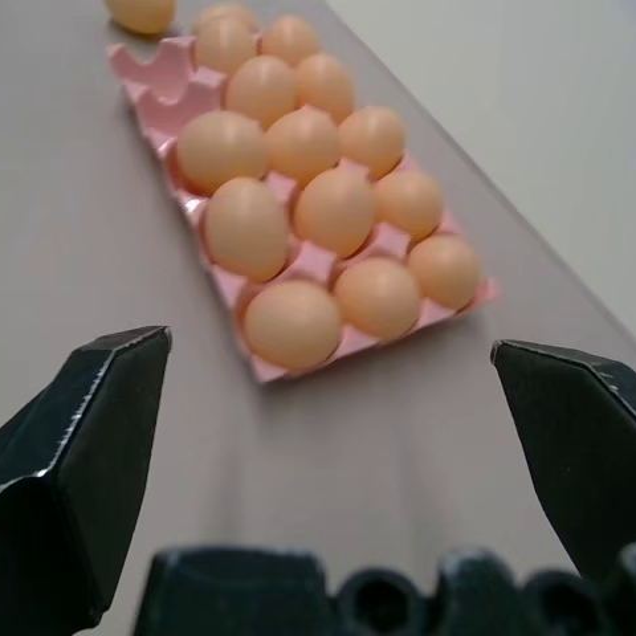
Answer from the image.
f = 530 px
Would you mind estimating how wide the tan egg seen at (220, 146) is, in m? 0.045 metres
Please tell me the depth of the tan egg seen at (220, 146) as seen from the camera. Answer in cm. 25.2 centimetres
